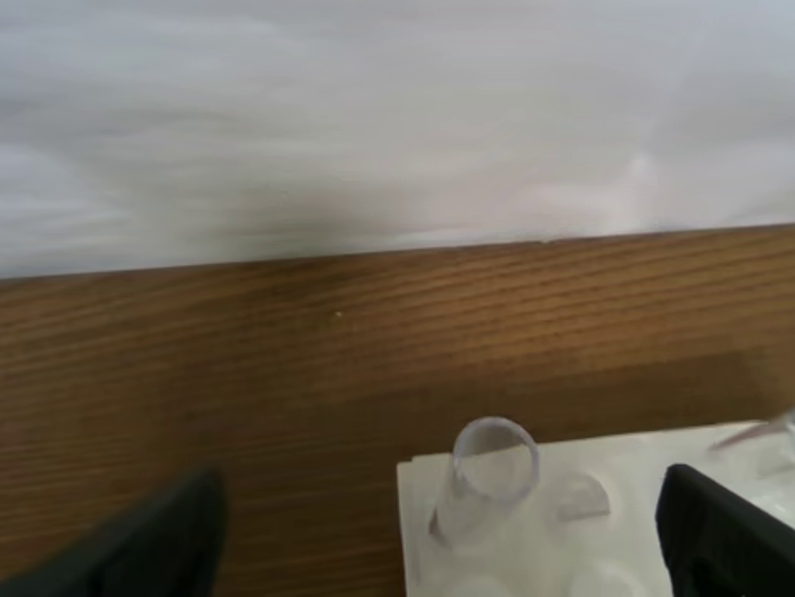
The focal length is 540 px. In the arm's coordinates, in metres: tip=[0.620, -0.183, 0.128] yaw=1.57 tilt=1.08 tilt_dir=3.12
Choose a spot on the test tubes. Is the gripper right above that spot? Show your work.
Test tubes: pixel (481, 478)
Going straight down, the gripper lands at: (433, 546)
Error right in the picture ≈ 0.013 m
Error up in the picture ≈ 0.018 m
Picture right, in the arm's axes = (cos(yaw), sin(yaw)) = (cos(1.57), sin(1.57)) = (0.001, 1.000)
Picture up, in the arm's axes = (-sin(yaw), cos(yaw)) = (-1.000, 0.001)
Move = error right * picture right + error up * picture up = 0.013 * (0.001, 1.000) + 0.018 * (-1.000, 0.001) = (-0.018, 0.013) m
Target = tip + move = (0.620, -0.183) + (-0.018, 0.013) = (0.602, -0.170) m
Distance to move = sqrt((-0.018)^2 + 0.013^2) = 0.022 m
Lined up (within 0.02 m)? 0.022 >= 0.02, so no
